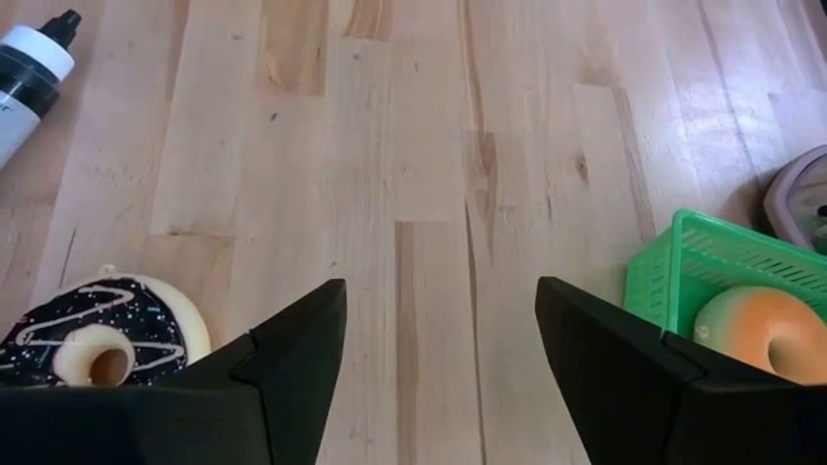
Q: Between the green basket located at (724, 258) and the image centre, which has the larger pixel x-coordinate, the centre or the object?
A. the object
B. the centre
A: A. the object
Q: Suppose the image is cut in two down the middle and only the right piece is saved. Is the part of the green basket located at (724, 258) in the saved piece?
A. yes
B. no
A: A. yes
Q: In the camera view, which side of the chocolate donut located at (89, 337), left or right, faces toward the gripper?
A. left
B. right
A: B. right
